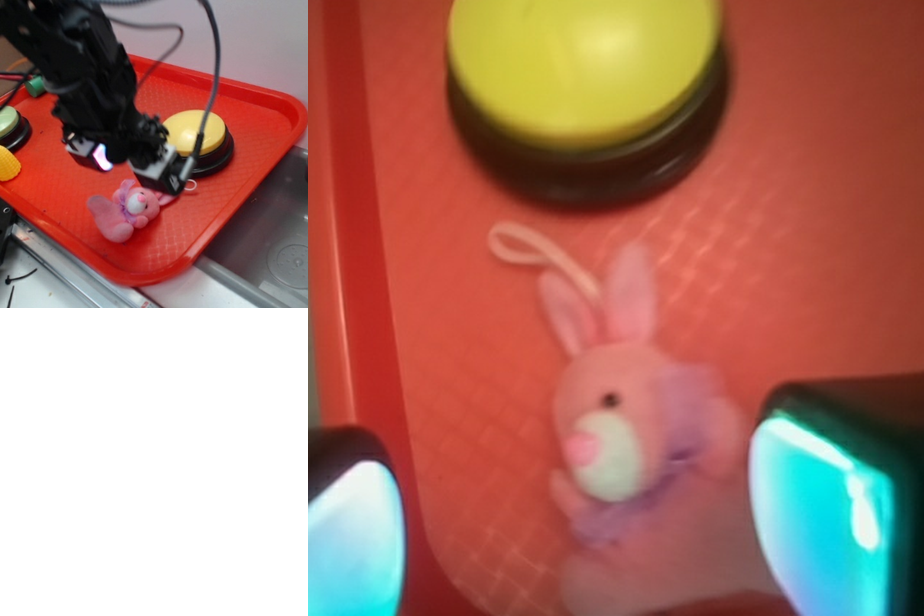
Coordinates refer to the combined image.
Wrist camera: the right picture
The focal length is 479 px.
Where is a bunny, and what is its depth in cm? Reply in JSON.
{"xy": [628, 438], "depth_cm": 10.1}
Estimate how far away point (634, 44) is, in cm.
11.6
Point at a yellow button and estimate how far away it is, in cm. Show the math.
Pixel: (583, 41)
Edges: (448, 42), (717, 42)
Size in the image = 717 - 448 = 269 px
Physical size ≈ 7.0 cm
Distance from the camera = focal length * physical size / size in the image = 479 * 7.0 / 269 = 12.5 cm
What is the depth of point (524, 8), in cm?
11.7
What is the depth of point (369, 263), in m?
0.141
